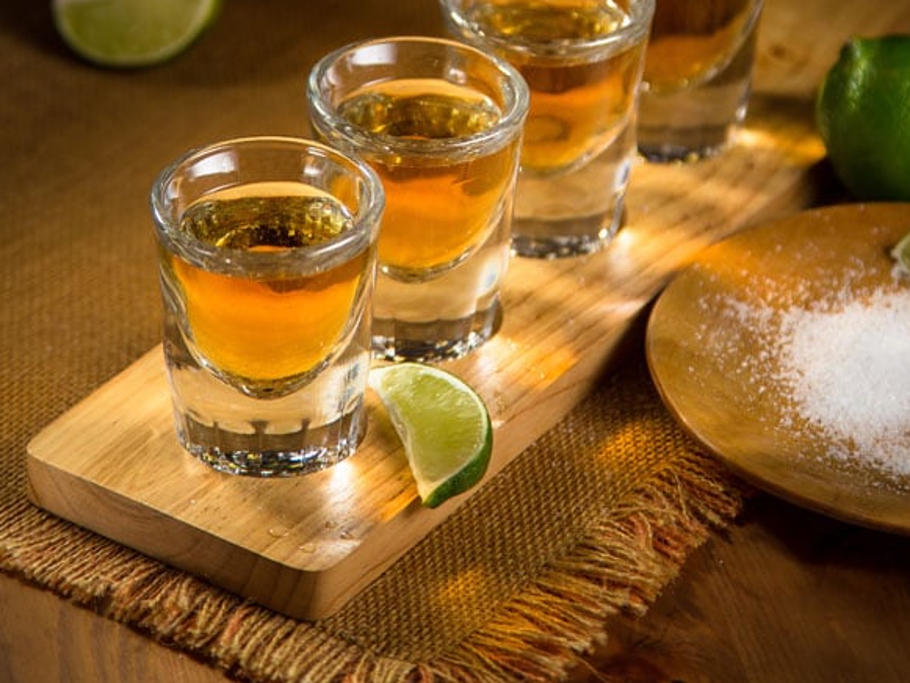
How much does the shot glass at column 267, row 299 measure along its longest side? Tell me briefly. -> My estimate is 7.0 cm.
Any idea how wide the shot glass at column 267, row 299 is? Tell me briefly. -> Roughly 4.3 cm.
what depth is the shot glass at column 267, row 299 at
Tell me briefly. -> 64.1 cm or so.
